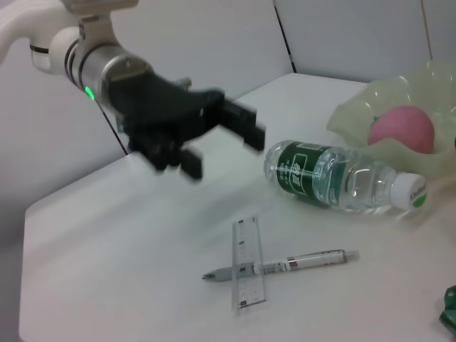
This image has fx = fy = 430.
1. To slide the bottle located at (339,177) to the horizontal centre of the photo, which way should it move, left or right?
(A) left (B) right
(A) left
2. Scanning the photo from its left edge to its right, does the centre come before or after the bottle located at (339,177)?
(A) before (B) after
(A) before
